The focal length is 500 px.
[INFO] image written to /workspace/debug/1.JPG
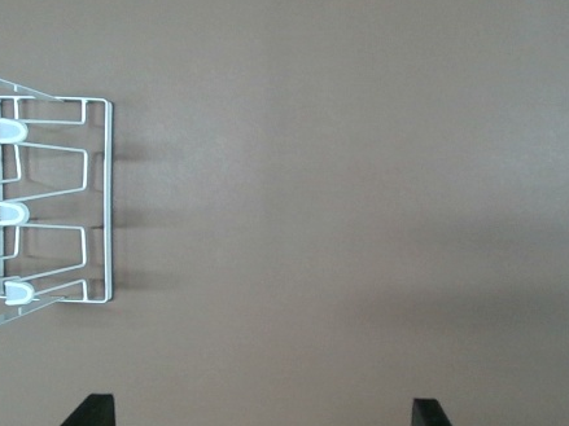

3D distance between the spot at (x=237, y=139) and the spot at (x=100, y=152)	0.156 metres
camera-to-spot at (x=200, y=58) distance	0.562 metres
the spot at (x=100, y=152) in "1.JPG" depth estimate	0.572 metres
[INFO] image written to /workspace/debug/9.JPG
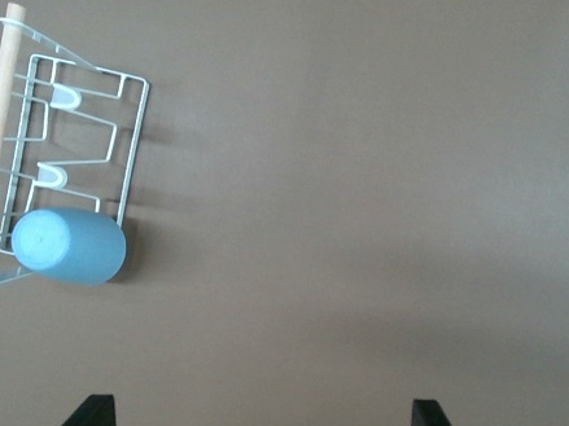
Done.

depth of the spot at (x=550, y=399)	0.595 metres
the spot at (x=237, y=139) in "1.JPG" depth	0.562 metres
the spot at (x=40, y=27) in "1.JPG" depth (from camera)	0.572 metres
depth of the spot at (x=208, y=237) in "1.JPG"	0.569 metres
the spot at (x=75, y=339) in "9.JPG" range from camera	0.595 metres
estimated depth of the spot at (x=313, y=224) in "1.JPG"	0.560 metres
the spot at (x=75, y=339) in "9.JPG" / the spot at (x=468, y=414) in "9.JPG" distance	0.484 metres
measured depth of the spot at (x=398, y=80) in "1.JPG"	0.549 metres
